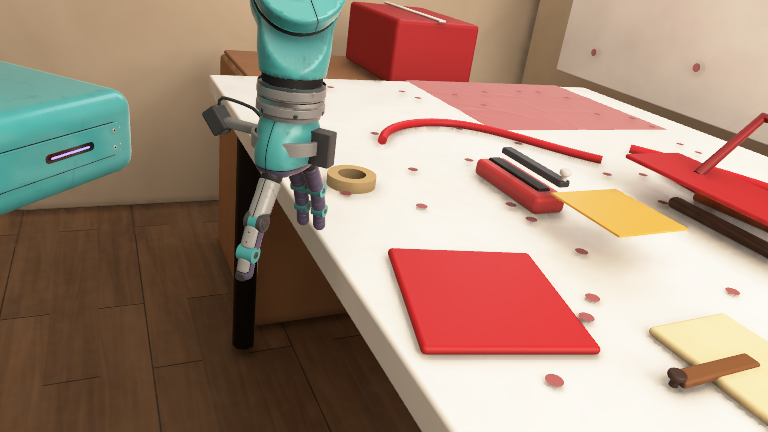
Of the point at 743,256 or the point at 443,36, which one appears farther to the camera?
the point at 443,36

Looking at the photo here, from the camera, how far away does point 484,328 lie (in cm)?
53.9

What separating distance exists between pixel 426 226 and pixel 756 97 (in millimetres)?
1203

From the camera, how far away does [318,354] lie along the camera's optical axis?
5.296 ft

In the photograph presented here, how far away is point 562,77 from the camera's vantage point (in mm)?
2475

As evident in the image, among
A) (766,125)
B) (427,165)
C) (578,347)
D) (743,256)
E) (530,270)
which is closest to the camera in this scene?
(578,347)

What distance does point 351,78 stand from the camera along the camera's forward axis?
1694 millimetres

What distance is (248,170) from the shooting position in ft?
4.43

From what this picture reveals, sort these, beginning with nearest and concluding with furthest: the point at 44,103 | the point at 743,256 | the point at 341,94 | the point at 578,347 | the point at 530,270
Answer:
the point at 44,103, the point at 578,347, the point at 530,270, the point at 743,256, the point at 341,94

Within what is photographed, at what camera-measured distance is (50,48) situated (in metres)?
1.94

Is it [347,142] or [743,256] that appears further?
[347,142]

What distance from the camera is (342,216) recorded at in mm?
740

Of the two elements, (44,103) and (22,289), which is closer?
(44,103)

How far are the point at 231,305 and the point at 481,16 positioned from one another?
5.301 ft

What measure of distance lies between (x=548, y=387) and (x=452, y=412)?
0.309ft

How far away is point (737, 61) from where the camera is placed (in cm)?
153.2

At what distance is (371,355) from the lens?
5.379ft

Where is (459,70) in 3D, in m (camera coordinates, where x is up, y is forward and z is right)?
(0.419, 1.700, 0.217)

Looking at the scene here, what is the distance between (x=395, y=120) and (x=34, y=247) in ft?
4.62

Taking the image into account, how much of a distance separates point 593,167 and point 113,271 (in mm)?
1482

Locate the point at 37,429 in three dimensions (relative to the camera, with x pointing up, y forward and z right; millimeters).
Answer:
(-459, 1268, -744)

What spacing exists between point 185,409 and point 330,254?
0.92 meters

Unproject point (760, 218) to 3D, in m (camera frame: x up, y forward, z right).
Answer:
(-0.003, 0.750, 0.478)
